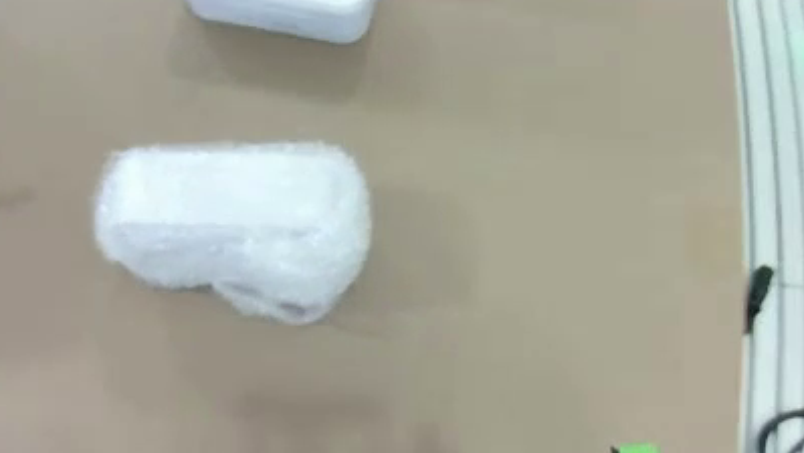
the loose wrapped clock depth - 38 centimetres
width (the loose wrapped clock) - 9 centimetres
